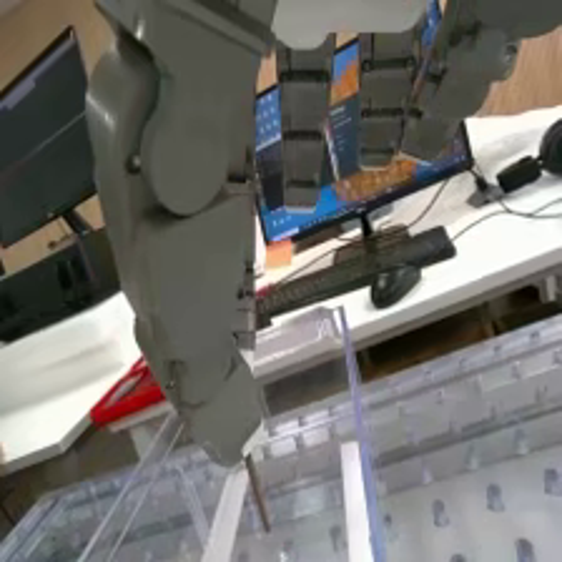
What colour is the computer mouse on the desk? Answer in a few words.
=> Black
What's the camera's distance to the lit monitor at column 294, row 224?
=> 948 millimetres
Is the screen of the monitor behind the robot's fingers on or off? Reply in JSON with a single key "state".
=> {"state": "on"}
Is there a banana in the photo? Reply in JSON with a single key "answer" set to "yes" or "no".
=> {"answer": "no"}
